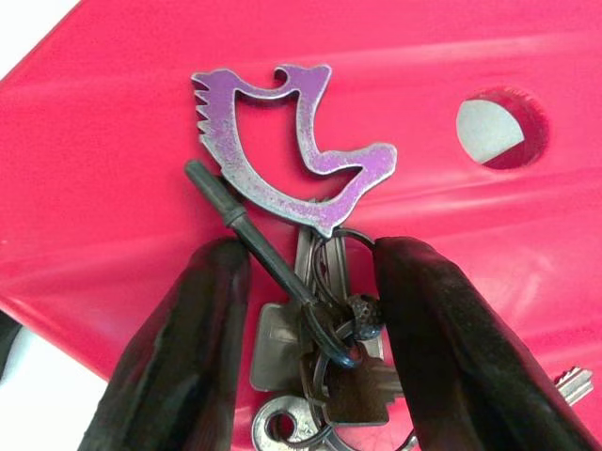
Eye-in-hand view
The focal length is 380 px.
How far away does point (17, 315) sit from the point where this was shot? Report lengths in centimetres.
Around 9.4 centimetres.

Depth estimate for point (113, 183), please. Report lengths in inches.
Roughly 4.2 inches from the viewpoint.

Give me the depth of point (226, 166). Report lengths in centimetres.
Somewhere near 10.1 centimetres.

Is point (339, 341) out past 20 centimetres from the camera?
no

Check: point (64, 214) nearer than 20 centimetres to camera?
yes

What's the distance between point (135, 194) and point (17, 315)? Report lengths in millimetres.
I get 41 millimetres.

